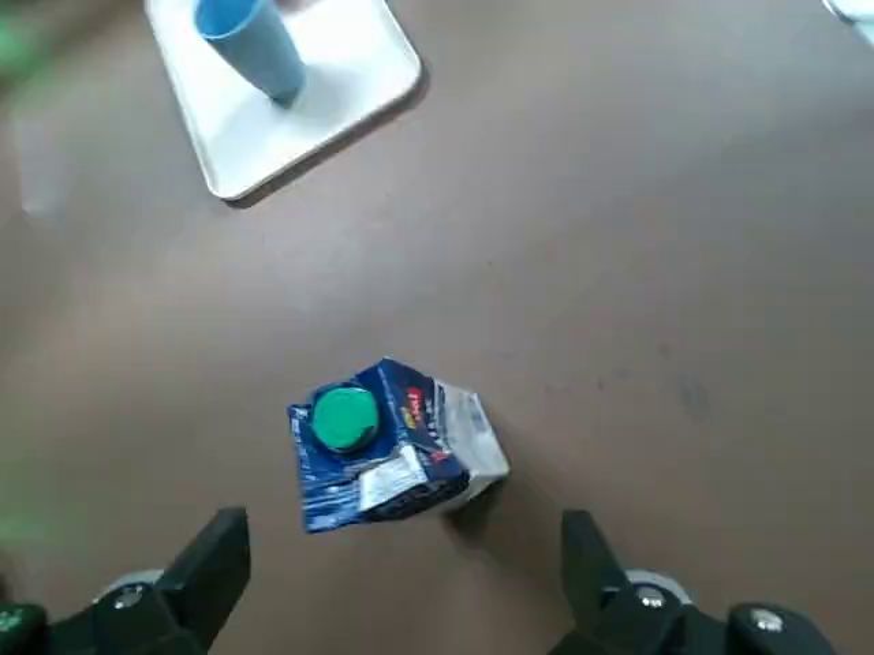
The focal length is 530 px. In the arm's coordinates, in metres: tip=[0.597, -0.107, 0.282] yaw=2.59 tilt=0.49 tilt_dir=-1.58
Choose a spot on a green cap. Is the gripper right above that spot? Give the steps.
Green cap: at (340, 418)
Spot straight below the gripper: (524, 498)
Offset right in the image ≈ -0.068 m
Offset up in the image ≈ 0.043 m
Image right, in the arm's axes = (cos(yaw), sin(yaw)) = (cos(2.59), sin(2.59)) = (-0.852, 0.524)
Image up, in the arm's axes = (-sin(yaw), cos(yaw)) = (-0.524, -0.852)
Move = offset right × image right + offset up × image up = -0.068 × (-0.852, 0.524) + 0.043 × (-0.524, -0.852) = (0.035, -0.072) m
Goal = tip + move = (0.597, -0.107) + (0.035, -0.072) = (0.632, -0.179) m
Length of the move = √(0.035² + (-0.072)²) = 0.080 m
Lined up (within 0.02 m)? 0.080 ≥ 0.02, so no
